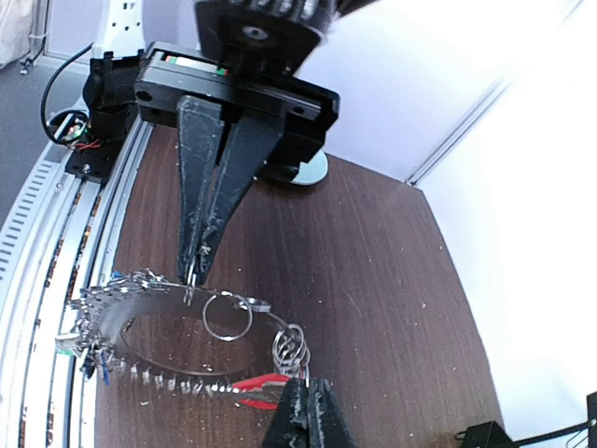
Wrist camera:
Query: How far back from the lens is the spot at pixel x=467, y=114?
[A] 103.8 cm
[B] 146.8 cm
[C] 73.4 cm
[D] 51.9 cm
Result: [C] 73.4 cm
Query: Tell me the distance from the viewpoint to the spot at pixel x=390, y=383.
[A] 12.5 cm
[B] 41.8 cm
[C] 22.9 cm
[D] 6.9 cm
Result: [B] 41.8 cm
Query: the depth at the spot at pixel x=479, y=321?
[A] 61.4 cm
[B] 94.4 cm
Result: [A] 61.4 cm
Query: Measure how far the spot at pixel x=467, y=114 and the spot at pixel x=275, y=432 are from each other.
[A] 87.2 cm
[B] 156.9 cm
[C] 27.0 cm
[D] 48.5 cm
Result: [A] 87.2 cm
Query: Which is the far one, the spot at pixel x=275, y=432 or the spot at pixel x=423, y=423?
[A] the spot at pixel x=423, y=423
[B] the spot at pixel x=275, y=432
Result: [A] the spot at pixel x=423, y=423
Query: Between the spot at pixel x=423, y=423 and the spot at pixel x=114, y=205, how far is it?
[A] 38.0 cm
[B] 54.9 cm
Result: [B] 54.9 cm
